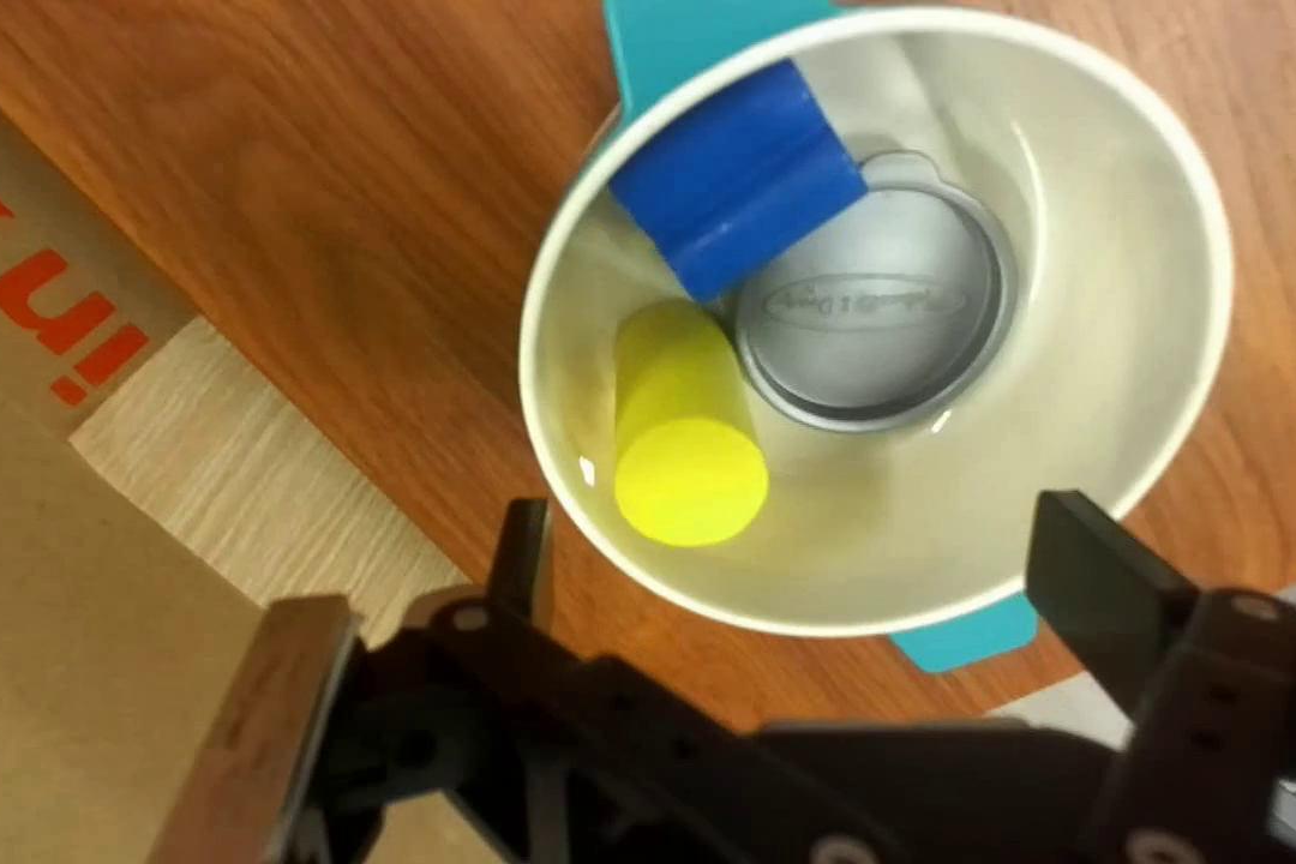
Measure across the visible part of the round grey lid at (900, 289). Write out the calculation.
True span ~ 6.5 cm
Edge pixels: (780, 410), (982, 208)
Span in the image = sqrt((982 - 780)**2 + (410 - 208)**2) = 286 px
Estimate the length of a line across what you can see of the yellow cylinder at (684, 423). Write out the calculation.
True span ~ 2.7 cm
Edge pixels: (616, 423), (750, 423)
Span in the image = 750 - 616 = 134 px
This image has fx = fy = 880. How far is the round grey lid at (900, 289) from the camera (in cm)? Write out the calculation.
Depth = focal length * true span / span in the image = 880 * 6.5 / 286 = 20.0 cm
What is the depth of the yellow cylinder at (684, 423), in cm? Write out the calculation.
Depth = focal length * true span / span in the image = 880 * 2.7 / 134 = 17.7 cm
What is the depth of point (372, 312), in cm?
22.1
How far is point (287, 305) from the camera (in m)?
0.220
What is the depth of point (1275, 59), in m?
0.190
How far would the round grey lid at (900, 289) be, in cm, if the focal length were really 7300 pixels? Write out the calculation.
Depth = focal length * true span / span in the image = 7300 * 6.5 / 286 = 165.9 cm
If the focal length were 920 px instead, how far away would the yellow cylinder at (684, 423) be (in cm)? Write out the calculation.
Depth = focal length * true span / span in the image = 920 * 2.7 / 134 = 18.5 cm
